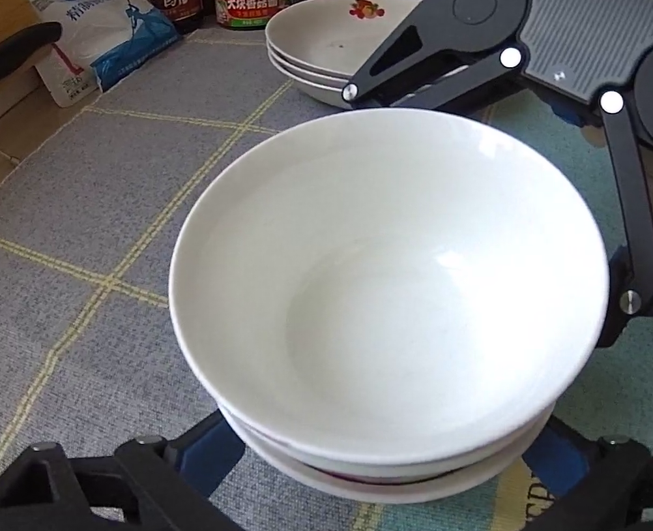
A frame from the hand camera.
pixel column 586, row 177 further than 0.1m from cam yes
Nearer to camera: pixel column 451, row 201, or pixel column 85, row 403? pixel column 451, row 201
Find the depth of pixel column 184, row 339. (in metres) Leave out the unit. 0.104
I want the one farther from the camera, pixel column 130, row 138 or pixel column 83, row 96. pixel column 83, row 96
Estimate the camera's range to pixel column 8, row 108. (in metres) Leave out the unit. 0.393
